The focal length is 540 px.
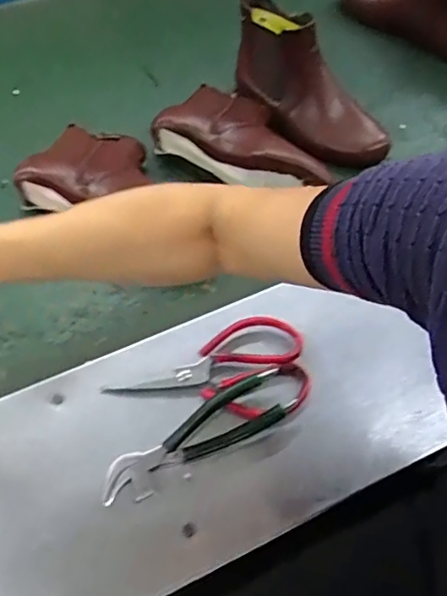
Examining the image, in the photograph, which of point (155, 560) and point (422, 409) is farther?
point (422, 409)

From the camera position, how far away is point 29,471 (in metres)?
0.513

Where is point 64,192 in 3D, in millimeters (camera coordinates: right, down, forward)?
(-192, -128, 650)

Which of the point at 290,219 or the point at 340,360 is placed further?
the point at 340,360

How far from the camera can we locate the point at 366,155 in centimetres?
73.6

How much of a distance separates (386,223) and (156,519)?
1.152 ft

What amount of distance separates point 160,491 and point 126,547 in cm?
5.5

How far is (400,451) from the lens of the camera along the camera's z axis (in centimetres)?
52.4

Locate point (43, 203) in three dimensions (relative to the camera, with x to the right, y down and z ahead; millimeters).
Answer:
(-227, -119, 678)

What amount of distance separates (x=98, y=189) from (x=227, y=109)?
0.206 metres

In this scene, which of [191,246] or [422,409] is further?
[422,409]

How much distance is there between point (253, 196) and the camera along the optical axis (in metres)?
0.369

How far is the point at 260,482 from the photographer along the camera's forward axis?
0.507m

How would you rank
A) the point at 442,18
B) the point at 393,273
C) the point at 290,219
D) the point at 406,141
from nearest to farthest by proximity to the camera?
1. the point at 393,273
2. the point at 290,219
3. the point at 406,141
4. the point at 442,18

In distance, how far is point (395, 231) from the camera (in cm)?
25.9

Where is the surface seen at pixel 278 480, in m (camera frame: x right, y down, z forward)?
(0.051, 0.171, 0.508)

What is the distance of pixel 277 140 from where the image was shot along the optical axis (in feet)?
2.144

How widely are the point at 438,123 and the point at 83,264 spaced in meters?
0.635

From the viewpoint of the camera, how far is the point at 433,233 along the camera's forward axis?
24.0 cm

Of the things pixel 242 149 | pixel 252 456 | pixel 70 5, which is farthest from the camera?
pixel 70 5

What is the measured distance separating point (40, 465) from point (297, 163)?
43.5cm

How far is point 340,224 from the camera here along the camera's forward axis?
294mm

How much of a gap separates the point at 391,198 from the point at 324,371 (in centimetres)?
31.4
